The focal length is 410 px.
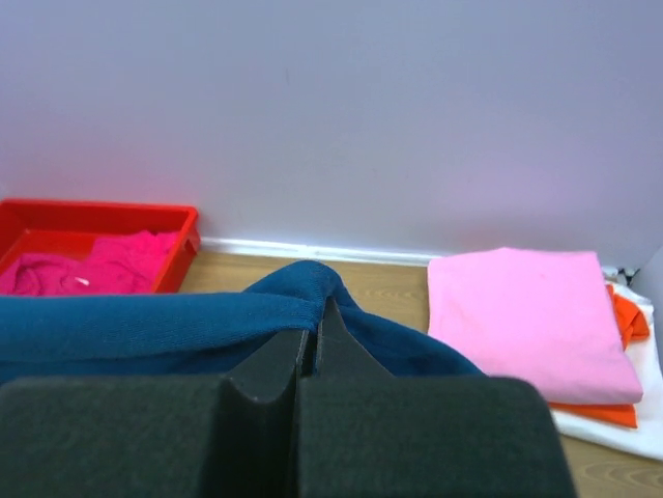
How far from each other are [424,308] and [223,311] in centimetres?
55.7

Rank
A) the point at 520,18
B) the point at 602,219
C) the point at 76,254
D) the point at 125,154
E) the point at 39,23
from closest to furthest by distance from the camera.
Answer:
the point at 520,18 < the point at 39,23 < the point at 602,219 < the point at 125,154 < the point at 76,254

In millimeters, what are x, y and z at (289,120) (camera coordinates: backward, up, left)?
(-553, 177, 61)

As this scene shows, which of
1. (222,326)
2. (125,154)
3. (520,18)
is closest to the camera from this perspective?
(222,326)

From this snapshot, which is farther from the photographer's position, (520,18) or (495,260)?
(495,260)

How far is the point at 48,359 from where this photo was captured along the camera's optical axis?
0.117 meters

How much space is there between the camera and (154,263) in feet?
2.330

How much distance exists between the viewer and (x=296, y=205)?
2.225 ft

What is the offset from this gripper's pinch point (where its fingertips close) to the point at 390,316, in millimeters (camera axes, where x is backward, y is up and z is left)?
(-490, -83, -93)

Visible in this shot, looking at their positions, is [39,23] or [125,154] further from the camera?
[125,154]

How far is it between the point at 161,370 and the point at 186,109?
52.8 cm

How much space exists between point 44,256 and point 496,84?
0.821 meters

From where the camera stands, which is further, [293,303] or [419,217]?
[419,217]

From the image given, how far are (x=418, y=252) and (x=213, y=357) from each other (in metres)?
0.614

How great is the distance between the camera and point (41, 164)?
717mm

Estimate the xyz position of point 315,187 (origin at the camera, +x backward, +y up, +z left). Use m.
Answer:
(-0.638, 0.100, 0.030)

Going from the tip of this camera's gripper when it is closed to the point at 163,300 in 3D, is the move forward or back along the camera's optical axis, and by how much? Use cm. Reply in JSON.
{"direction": "back", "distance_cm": 2.5}

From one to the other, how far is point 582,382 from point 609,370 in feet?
0.108

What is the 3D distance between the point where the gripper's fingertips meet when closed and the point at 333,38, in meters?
0.403

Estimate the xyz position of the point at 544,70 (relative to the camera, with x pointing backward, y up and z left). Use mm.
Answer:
(-441, 198, -230)

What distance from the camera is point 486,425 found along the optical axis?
3.2 centimetres

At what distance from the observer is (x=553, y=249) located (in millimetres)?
651

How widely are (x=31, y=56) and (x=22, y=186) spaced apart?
1.093ft

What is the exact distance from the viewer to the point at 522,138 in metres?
0.510

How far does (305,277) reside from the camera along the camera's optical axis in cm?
13.2

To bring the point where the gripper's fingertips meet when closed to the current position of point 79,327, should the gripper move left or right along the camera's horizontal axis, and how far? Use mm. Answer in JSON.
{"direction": "left", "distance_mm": 68}

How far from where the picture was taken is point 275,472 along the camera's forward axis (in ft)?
0.199
